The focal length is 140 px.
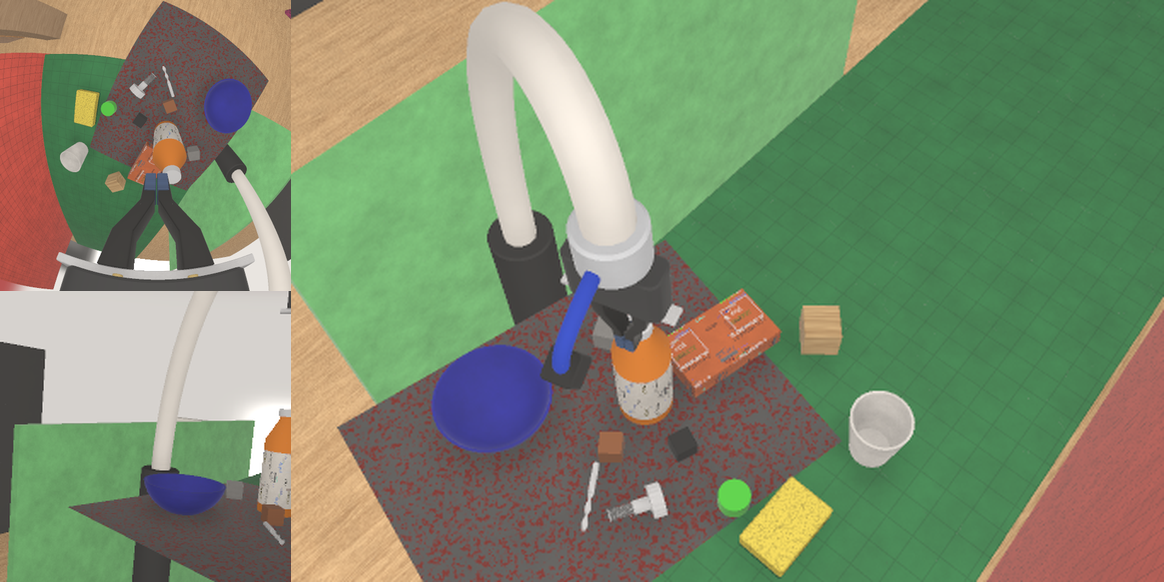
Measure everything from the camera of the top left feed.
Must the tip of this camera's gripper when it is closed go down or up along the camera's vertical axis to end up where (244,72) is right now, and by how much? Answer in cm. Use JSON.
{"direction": "up", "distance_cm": 23.4}

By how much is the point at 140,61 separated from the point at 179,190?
441 mm

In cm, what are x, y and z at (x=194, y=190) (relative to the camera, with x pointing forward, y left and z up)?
(112.0, -43.4, -40.0)

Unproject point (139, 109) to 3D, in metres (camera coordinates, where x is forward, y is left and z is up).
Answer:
(0.349, 0.017, 0.095)

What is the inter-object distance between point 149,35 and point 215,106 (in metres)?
0.249

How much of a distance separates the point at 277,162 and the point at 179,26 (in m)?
0.617

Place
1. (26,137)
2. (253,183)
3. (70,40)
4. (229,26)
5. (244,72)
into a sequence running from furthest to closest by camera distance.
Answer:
1. (70,40)
2. (229,26)
3. (253,183)
4. (26,137)
5. (244,72)

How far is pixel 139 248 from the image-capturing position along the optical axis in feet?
2.675

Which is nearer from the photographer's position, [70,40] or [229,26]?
[229,26]

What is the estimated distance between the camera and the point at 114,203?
21.59 inches

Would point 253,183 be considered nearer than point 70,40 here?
Yes

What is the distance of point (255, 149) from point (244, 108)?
0.407m

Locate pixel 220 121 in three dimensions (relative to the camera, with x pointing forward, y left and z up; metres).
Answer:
(0.326, -0.202, 0.064)

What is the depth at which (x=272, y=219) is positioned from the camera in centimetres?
111.3

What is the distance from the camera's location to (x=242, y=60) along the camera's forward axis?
250mm

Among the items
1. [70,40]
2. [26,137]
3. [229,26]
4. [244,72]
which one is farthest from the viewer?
[70,40]

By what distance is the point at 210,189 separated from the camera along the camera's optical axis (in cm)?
87.8

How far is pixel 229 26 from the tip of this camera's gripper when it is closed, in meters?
1.417

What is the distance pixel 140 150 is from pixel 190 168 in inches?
6.86

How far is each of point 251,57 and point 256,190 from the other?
117.6 centimetres

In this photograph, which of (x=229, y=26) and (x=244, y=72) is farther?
(x=229, y=26)

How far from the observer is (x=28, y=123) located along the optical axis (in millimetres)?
389

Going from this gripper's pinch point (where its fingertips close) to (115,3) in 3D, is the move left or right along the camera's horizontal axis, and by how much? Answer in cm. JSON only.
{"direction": "left", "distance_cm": 29.5}

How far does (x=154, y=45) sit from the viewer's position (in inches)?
10.49

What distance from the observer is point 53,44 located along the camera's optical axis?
871mm

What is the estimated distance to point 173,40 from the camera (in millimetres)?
257

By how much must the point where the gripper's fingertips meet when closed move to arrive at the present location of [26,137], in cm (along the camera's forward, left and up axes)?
(27.4, 48.3, 6.5)
